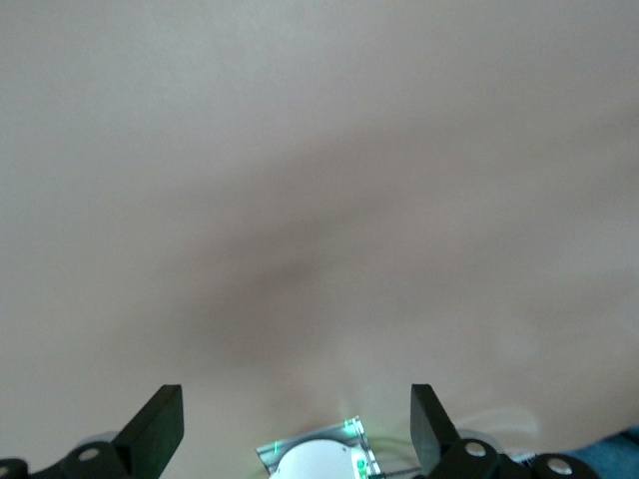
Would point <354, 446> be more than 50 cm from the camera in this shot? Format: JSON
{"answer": true}
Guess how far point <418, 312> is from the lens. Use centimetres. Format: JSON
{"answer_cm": 61.6}
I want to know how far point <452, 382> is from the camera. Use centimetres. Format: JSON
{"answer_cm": 68.1}
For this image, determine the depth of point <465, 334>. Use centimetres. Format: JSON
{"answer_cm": 64.3}
